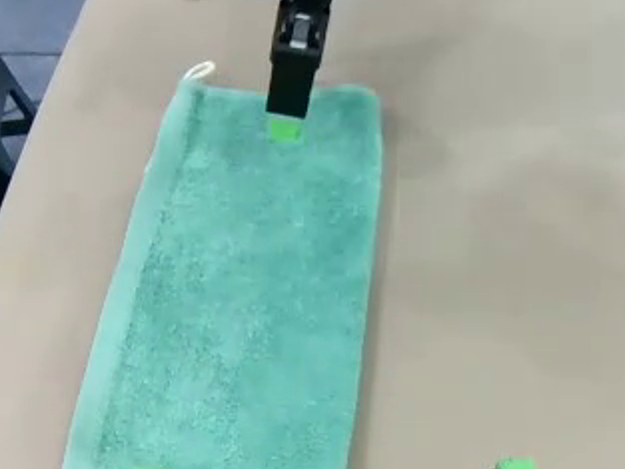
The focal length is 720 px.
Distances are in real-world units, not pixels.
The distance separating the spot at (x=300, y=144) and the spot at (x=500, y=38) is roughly 22 cm.
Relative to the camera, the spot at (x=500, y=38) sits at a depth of 63 cm.
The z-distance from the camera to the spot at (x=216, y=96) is 59 cm.
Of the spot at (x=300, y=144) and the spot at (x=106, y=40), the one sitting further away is the spot at (x=106, y=40).
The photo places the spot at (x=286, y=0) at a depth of 45 cm.
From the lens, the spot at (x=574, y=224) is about 52 cm away.
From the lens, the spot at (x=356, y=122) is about 57 cm away.
